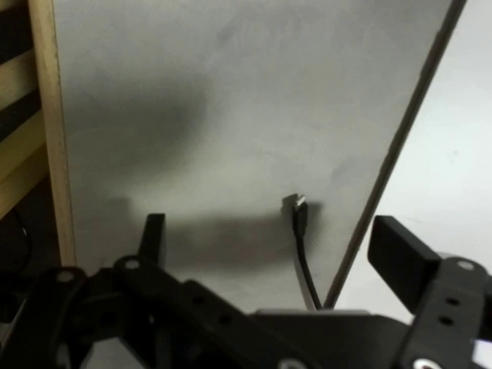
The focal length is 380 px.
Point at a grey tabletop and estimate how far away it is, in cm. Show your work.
Location: (251, 154)
Edges: (67, 155), (385, 155)
Size in the image = 385 - 67 = 318 px
Real size ≈ 15.3 cm
Depth = focal length × real size / size in the image = 380 × 15.3 / 318 = 18.3 cm
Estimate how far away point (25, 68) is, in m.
0.28
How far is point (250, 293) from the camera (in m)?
0.24
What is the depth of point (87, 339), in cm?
11.2
